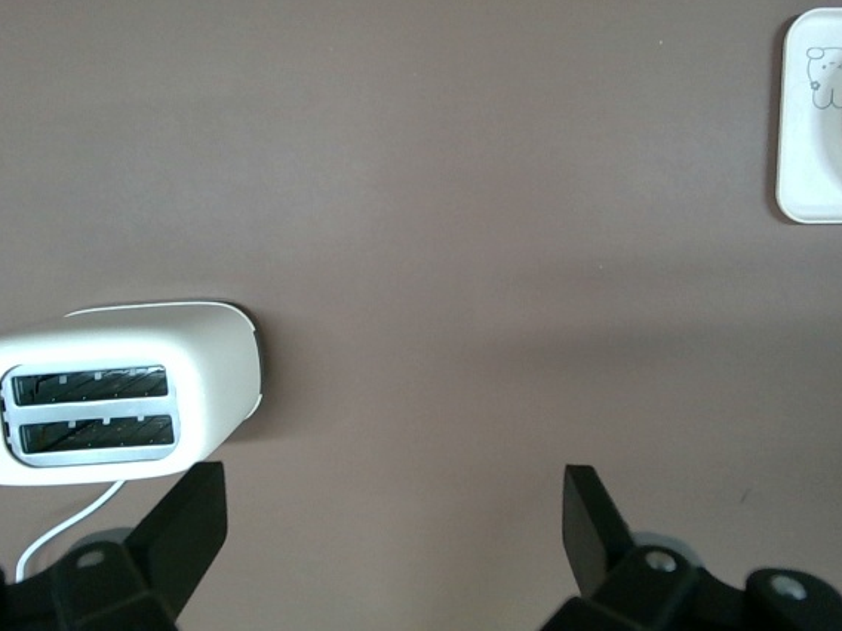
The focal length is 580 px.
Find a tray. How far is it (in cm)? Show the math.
Pixel: (819, 179)
Endpoints: (838, 8), (838, 222)
Size in the image = 222 − 8 = 214 px
Actual size ≈ 22.2 cm
Distance = focal length × actual size / size in the image = 580 × 22.2 / 214 = 60.2 cm
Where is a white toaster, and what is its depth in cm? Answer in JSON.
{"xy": [100, 403], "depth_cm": 48.1}
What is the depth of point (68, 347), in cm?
45.7
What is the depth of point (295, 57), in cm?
58.8
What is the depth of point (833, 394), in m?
0.635
